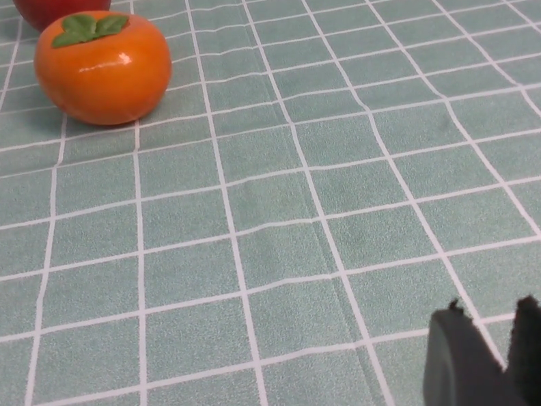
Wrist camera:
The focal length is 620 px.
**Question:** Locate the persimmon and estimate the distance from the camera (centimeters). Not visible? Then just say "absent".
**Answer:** [102, 67], 36.1 cm

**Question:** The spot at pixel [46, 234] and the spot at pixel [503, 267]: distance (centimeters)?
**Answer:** About 23.3 cm

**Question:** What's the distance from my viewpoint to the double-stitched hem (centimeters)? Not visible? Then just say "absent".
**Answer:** absent

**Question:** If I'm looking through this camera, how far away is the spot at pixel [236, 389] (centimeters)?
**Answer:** About 25.2 cm

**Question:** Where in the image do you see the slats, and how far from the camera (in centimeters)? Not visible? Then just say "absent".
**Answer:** absent

